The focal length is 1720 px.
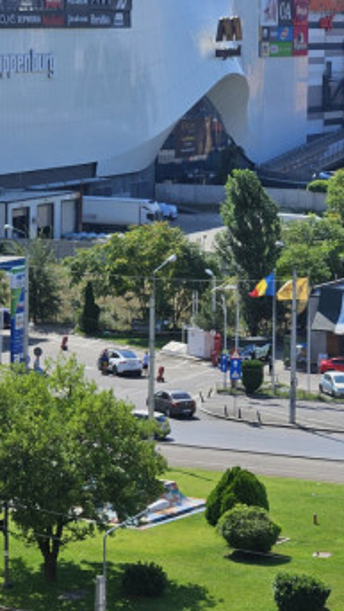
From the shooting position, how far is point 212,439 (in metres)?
76.3

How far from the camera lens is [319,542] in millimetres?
59026

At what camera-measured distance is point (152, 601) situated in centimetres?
5261

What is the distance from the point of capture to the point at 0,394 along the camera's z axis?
54.9m

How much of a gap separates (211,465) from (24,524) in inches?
722

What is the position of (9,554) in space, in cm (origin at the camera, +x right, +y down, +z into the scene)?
(-538, 828, 5672)

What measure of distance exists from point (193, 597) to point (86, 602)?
3466 millimetres

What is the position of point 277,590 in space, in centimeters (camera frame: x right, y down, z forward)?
(320, 867, 5203)

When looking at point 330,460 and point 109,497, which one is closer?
point 109,497

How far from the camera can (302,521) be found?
61.4 metres

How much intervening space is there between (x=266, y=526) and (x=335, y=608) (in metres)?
5.22

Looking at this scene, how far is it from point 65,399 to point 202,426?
2447 centimetres

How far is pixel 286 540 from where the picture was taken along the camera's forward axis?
5926 cm

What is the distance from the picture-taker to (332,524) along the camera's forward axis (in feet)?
201

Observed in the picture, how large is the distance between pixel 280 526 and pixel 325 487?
683cm

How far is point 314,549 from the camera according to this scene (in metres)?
58.2

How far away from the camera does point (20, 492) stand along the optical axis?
52601 millimetres

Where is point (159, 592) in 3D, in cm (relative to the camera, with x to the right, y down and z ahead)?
(-38, 890, 5303)

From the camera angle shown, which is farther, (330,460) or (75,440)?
(330,460)

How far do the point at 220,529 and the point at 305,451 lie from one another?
16048mm
